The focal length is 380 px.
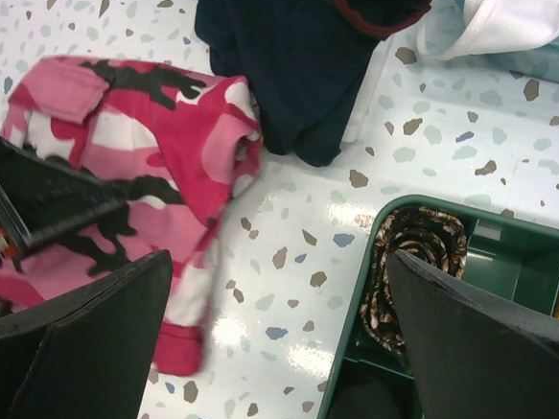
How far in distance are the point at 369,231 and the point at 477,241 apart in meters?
0.086

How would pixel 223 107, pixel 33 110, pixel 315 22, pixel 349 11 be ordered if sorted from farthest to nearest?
pixel 33 110 > pixel 223 107 > pixel 315 22 > pixel 349 11

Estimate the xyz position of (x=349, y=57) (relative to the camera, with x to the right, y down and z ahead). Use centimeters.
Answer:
(5.4, -11.8, 29.2)

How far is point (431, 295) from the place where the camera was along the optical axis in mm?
105

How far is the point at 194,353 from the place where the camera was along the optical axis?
32.9 centimetres

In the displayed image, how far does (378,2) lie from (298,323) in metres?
0.254

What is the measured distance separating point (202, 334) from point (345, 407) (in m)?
0.153

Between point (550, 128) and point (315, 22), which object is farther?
point (550, 128)

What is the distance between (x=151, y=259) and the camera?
0.423 feet

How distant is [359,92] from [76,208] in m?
0.252

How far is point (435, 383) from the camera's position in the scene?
103mm

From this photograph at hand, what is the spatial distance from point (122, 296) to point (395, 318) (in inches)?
8.07

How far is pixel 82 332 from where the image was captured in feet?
0.276

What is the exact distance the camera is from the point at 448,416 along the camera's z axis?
0.095 meters

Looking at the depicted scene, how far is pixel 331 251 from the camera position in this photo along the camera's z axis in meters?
0.338

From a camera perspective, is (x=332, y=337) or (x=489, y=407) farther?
(x=332, y=337)

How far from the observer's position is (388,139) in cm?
34.5

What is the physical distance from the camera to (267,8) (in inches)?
12.26

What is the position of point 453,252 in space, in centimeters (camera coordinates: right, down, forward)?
(11.9, 3.0, 25.7)

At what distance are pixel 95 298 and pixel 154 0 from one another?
0.431 m

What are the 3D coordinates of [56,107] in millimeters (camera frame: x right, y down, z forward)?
(-216, -98, 363)

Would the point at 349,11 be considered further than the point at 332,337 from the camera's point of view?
No

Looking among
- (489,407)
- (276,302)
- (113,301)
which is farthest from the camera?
(276,302)
